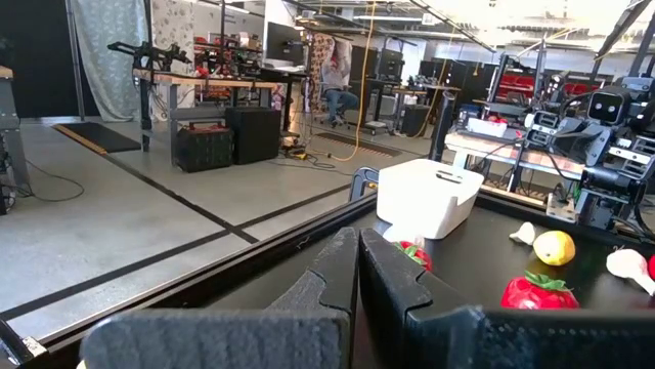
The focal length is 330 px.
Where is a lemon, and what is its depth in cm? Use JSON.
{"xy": [554, 242], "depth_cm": 49.3}
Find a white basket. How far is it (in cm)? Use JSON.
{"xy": [428, 190], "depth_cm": 52.5}
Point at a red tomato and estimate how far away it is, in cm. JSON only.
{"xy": [533, 291], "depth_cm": 32.7}
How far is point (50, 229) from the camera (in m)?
1.978
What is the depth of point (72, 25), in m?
3.786
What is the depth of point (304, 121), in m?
5.428
